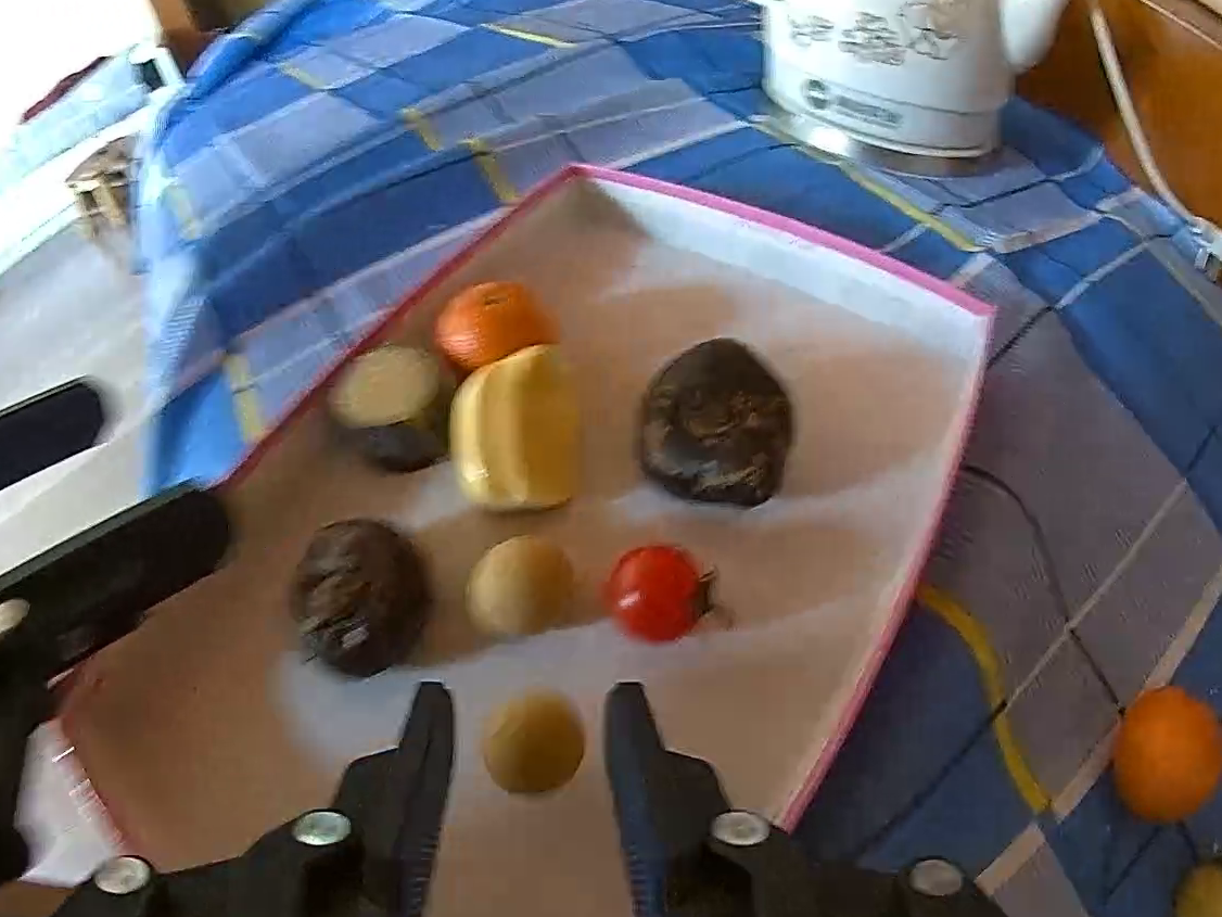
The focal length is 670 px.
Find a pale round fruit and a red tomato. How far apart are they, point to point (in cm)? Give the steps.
Pale round fruit: at (522, 586), depth ~ 17.1 cm
Red tomato: at (658, 594), depth ~ 16.3 cm
Offset in the image plane ~ 3.4 cm
Depth offset = 17.1 - 16.3 = 0.8 cm
Total distance = sqrt(offset in the image plane**2 + depth offset**2) = sqrt(3.4**2 + 0.8**2) = 3.5 cm
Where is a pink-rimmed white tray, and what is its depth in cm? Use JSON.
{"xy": [754, 251], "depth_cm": 23.9}
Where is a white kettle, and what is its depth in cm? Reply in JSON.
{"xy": [891, 16], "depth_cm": 21.6}
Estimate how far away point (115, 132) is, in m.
1.475
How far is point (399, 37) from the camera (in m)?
0.522
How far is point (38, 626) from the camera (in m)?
0.080
